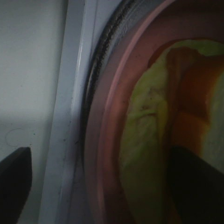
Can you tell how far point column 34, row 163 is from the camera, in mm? It's roughly 180 mm from the lens.
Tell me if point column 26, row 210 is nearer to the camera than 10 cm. no
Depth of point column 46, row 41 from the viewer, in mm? 176 mm.
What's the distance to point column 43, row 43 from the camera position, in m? Roughly 0.175 m from the viewpoint.
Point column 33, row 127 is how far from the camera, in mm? 177 mm.
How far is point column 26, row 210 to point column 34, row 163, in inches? Estimated: 1.5 in.
